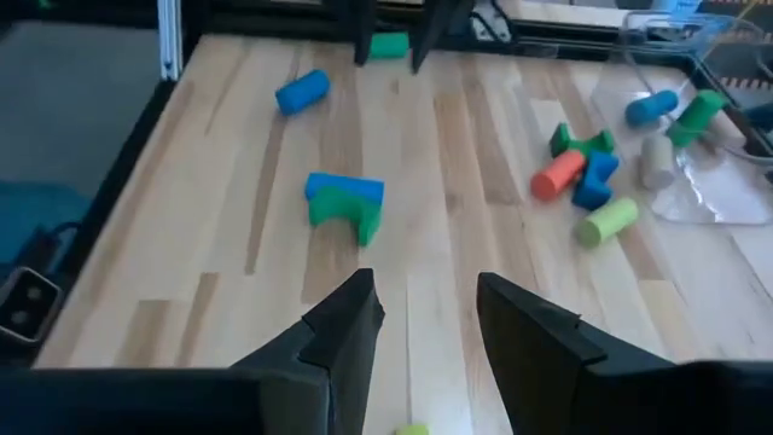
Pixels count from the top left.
fingertips—the light green cylinder near (616, 215) distance (centimetres)? Answer in a sentence.
Answer: The light green cylinder near (616, 215) is located 34.2 cm from the end effector's fingertips.
Operator question: is the blue block near (366, 187) on the right of the gripper?
Answer: no
How much does the wrist need to advance for the fingertips to be even with the blue block near (366, 187) (centimetres)? Answer in a sentence.
Answer: Moving straight along its axis, the tool tip reaches the level of the blue block near (366, 187) after 27.8 cm.
